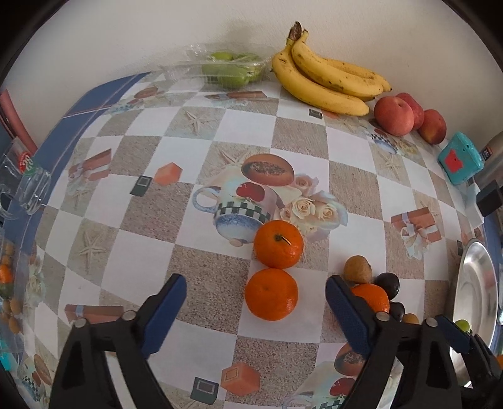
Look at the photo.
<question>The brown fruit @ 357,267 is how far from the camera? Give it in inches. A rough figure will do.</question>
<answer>~5 inches</answer>
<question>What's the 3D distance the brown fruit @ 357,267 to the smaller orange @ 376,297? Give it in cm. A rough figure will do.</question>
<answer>~3 centimeters</answer>
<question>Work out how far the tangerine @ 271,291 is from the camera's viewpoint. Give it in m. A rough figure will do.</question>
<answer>~0.12 meters</answer>
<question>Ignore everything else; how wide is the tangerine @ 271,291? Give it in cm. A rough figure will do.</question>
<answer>~4 centimeters</answer>
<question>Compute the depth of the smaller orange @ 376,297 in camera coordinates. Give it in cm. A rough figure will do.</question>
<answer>~12 centimeters</answer>
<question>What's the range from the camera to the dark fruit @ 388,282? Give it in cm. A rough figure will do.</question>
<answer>~13 centimeters</answer>
